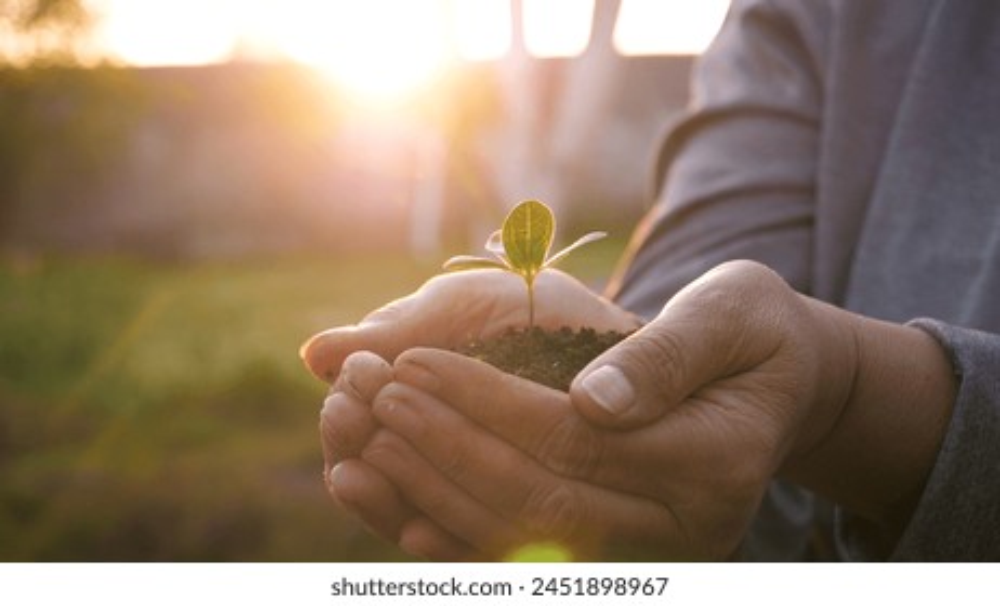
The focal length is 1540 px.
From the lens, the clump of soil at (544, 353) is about 55 centimeters away.
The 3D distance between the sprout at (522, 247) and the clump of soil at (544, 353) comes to 4 centimeters.
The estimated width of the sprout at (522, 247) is 6 centimeters.
